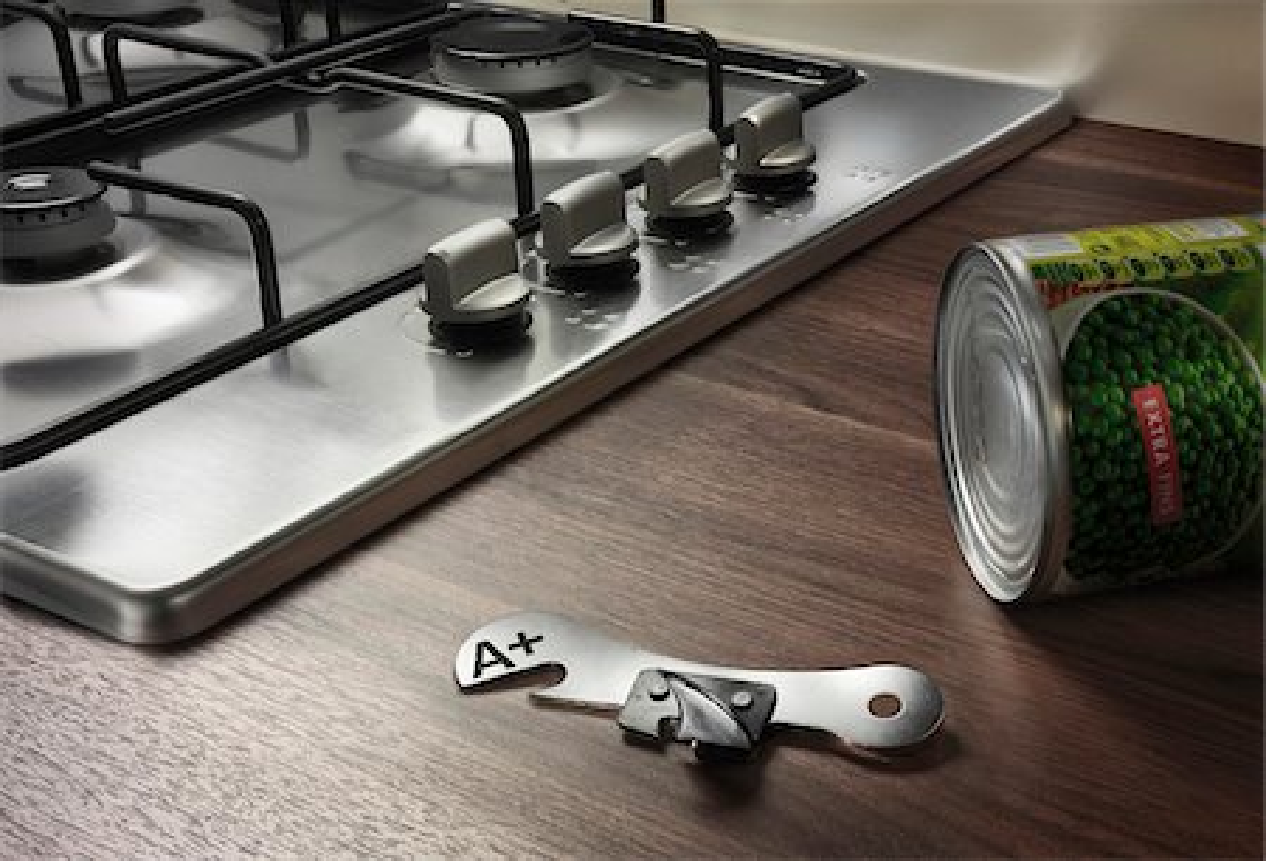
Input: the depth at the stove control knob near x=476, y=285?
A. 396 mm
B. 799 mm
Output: B.
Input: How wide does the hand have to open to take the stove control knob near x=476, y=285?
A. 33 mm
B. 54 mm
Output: A.
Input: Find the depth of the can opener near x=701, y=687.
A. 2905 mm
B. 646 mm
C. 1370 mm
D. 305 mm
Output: B.
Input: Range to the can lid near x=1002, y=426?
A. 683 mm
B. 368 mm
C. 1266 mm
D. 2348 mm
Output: A.
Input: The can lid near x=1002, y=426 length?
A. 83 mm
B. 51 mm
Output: A.
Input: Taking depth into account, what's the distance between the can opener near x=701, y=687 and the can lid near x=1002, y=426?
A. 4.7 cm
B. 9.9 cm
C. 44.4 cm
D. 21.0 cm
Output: B.
